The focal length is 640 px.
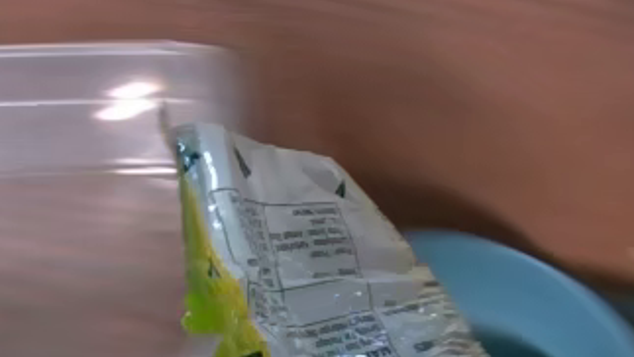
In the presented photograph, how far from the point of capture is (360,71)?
36.9 cm

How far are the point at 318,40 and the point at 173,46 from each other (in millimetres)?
83

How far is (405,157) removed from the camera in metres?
0.348

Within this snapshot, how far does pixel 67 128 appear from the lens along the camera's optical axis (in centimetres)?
34.2

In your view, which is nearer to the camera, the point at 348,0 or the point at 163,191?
the point at 163,191

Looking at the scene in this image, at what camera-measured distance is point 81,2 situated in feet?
1.232

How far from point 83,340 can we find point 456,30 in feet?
0.881

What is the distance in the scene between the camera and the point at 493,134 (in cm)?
35.8

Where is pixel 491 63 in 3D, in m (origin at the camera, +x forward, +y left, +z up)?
(0.376, -0.101, 0.066)

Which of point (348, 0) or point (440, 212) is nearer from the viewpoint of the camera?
point (440, 212)

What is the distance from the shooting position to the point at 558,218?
340 mm

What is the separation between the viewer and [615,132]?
363 mm

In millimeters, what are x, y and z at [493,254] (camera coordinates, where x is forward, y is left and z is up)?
(280, -78, -34)

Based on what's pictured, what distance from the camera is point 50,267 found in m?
0.311

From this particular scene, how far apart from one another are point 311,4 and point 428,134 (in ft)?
0.348

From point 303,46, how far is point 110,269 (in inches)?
6.50

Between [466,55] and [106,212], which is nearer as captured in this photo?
[106,212]

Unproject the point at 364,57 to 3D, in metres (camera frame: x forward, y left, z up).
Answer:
(0.373, -0.027, 0.069)

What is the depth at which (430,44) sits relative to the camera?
38.0cm

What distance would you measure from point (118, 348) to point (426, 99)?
0.211m

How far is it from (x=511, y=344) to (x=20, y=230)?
0.801 ft
